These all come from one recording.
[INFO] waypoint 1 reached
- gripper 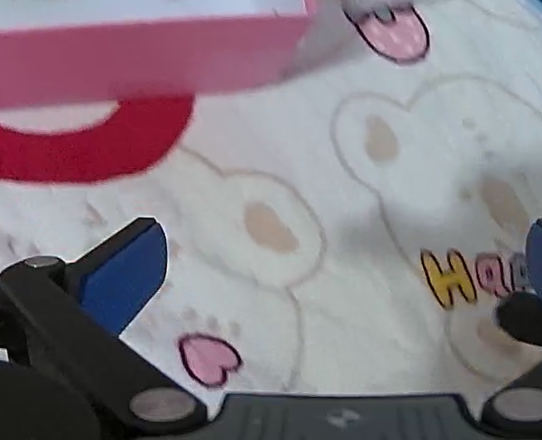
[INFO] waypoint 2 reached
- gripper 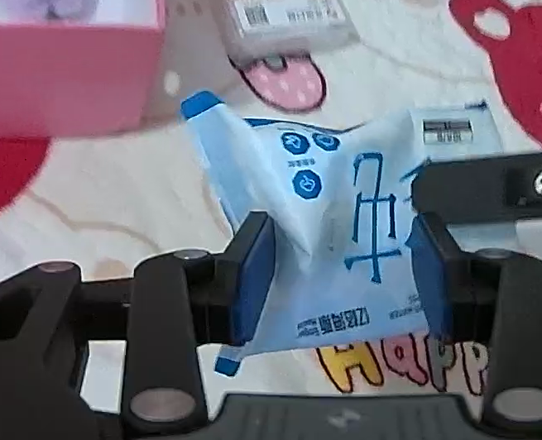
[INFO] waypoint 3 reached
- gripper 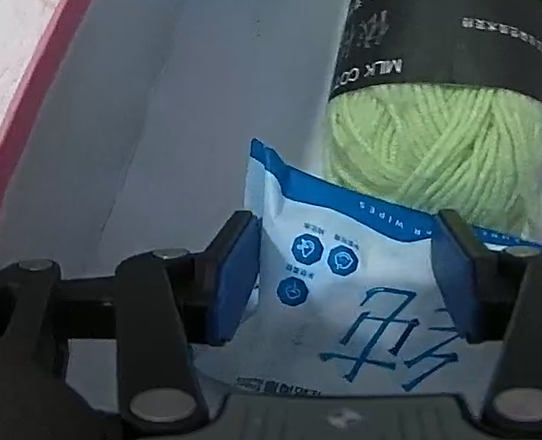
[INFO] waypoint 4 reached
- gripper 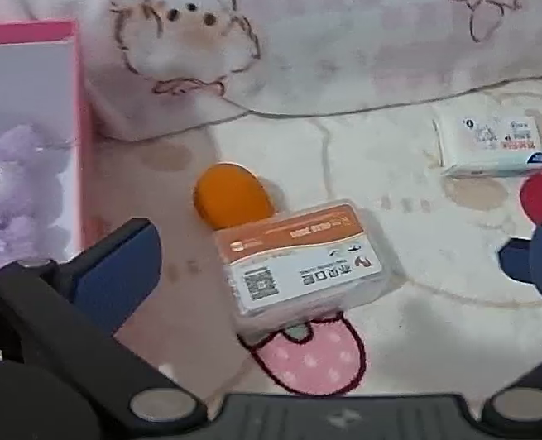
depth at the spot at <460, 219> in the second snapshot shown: 158 mm
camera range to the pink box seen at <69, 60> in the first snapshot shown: 331 mm
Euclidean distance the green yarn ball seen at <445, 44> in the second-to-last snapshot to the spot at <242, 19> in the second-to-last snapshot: 97 mm
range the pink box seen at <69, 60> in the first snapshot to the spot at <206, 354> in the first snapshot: 191 mm
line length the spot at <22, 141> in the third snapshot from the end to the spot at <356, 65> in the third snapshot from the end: 249 mm
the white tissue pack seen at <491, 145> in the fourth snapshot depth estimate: 416 mm
